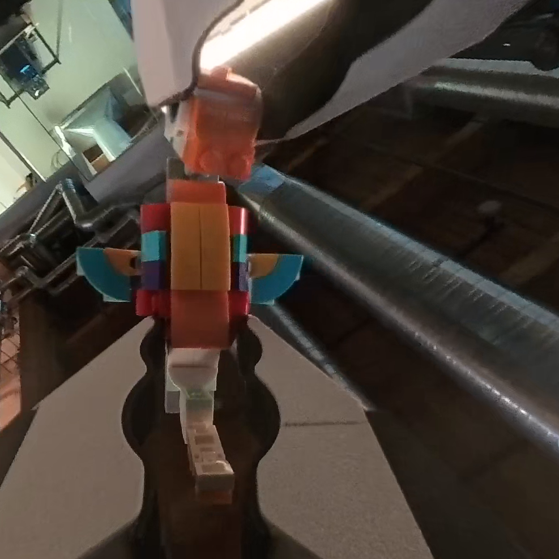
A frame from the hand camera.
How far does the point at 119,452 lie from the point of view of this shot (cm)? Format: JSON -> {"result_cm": 8}
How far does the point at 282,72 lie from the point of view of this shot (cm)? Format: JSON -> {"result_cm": 13}
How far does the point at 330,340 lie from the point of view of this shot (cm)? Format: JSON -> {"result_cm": 330}
